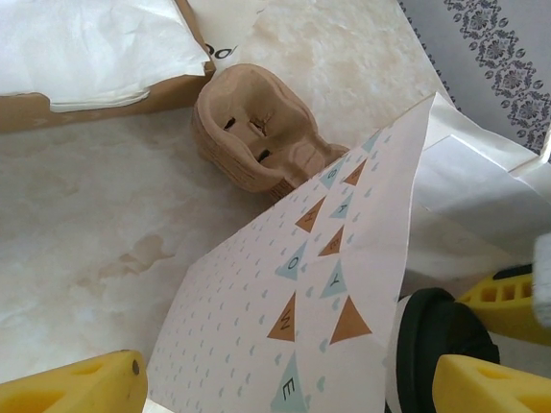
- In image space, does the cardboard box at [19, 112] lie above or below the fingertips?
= above
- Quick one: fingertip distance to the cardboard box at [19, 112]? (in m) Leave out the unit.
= 0.297
